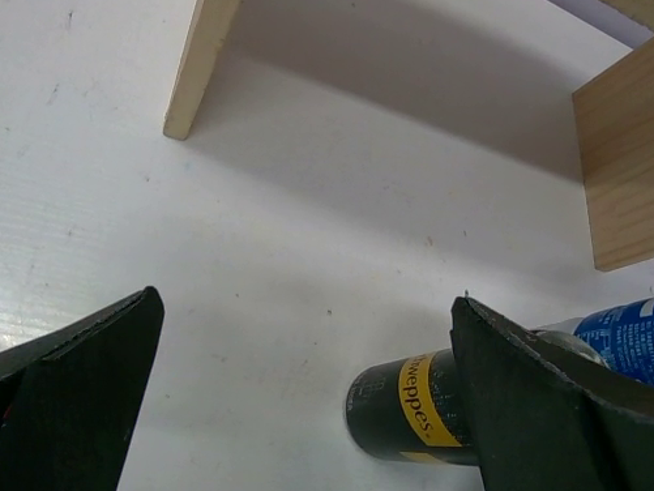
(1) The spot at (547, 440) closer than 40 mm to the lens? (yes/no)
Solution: No.
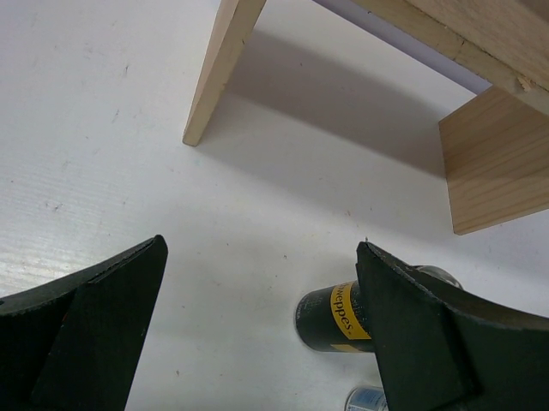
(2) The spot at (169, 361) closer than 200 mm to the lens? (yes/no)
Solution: No.
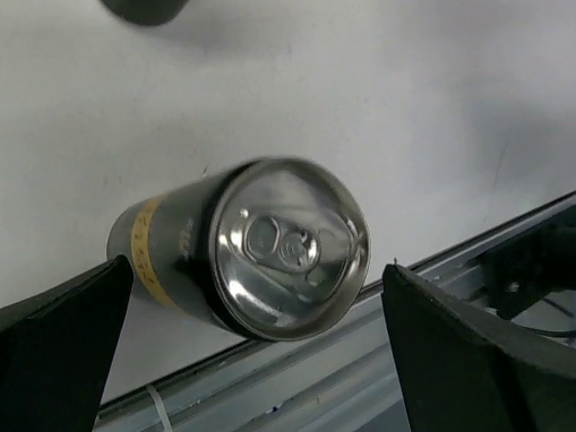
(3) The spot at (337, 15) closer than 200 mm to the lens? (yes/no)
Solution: No.
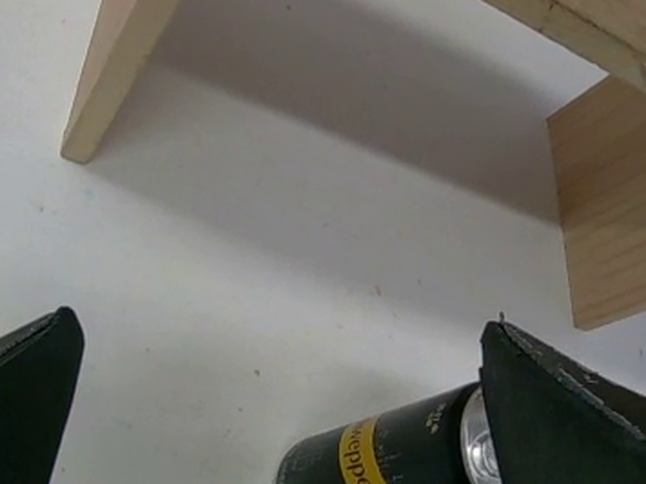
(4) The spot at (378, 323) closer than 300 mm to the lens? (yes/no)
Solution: No.
